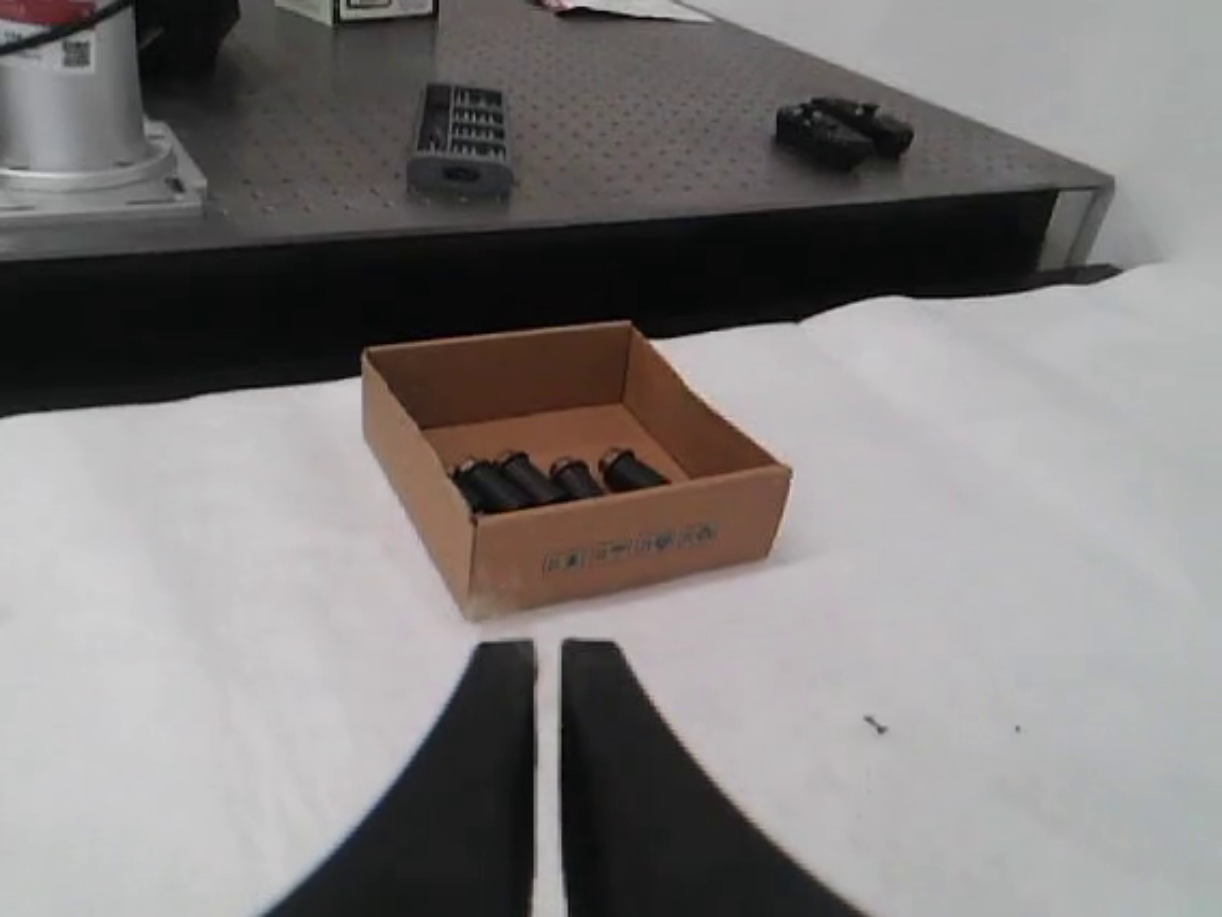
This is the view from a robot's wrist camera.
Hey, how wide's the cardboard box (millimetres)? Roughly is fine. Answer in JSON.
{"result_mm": 161}
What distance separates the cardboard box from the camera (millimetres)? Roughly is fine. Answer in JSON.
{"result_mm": 448}
